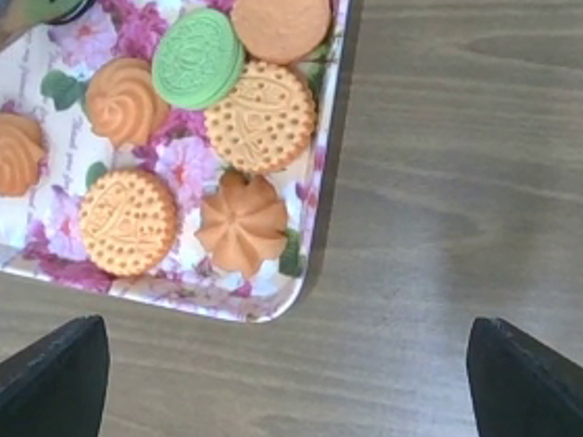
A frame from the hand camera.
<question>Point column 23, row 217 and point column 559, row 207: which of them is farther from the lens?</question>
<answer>Point column 23, row 217.</answer>
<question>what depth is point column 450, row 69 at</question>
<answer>33.0cm.</answer>
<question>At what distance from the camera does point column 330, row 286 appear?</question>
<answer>34.7cm.</answer>
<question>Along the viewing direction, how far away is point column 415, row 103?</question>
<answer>33.5cm.</answer>
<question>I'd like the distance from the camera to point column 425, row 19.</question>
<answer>33.4cm.</answer>
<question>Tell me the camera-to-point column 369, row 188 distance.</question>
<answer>34.2cm.</answer>
